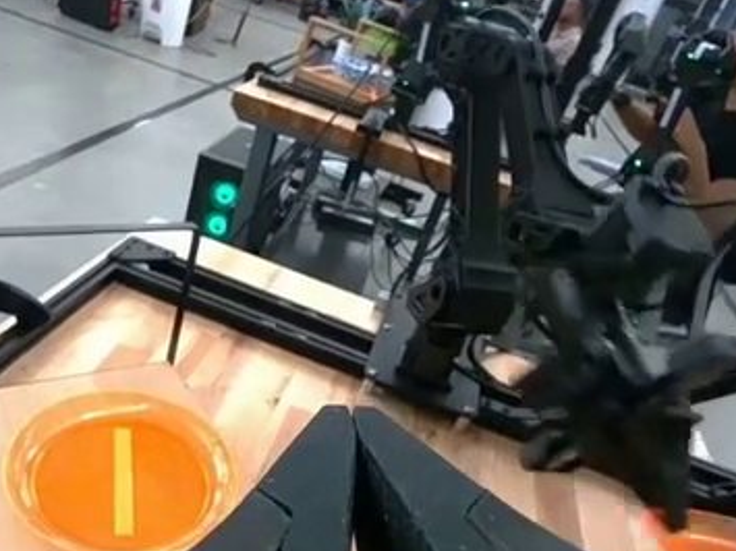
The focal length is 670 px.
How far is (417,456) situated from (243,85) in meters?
1.73

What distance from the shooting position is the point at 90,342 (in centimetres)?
62.9

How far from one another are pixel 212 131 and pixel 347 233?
4.968ft

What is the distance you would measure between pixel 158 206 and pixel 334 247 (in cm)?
85.0

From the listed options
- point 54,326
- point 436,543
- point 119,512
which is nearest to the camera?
point 436,543

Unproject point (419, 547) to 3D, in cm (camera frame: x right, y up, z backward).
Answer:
(0.5, -2.7, -6.6)

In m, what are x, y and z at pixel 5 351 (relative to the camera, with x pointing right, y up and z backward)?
(-0.321, -0.066, -0.560)

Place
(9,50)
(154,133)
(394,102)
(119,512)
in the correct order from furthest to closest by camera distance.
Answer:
(9,50) → (154,133) → (394,102) → (119,512)

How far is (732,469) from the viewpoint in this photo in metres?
0.76

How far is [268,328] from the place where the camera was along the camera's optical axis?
0.74m

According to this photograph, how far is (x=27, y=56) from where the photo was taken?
4.06 m

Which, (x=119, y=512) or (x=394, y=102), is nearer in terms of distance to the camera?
(x=119, y=512)

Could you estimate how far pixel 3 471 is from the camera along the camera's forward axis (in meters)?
0.42

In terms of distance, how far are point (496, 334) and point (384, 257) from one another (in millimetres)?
1966

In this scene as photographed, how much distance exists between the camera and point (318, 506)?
6.8 cm

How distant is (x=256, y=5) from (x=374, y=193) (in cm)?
275.8

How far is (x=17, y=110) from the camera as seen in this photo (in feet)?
10.87

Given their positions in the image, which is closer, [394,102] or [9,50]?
[394,102]

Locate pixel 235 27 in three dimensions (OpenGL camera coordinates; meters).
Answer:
(-1.041, 1.916, -5.247)

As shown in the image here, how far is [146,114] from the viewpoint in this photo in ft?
12.55

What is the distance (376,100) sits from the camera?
1.85 metres

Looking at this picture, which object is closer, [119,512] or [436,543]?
[436,543]

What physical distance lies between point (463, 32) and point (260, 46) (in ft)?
15.79
